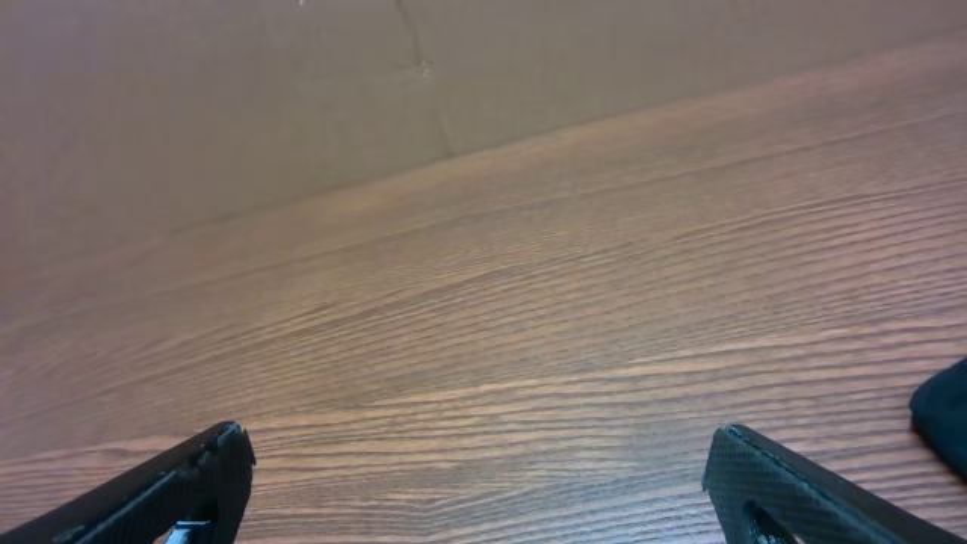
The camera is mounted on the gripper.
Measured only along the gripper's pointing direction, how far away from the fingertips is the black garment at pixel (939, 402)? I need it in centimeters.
10.6 centimeters.
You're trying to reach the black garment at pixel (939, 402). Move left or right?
Right.
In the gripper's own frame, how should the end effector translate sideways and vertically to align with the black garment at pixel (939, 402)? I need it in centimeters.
Right: 20.9 centimeters, then down: 7.6 centimeters.
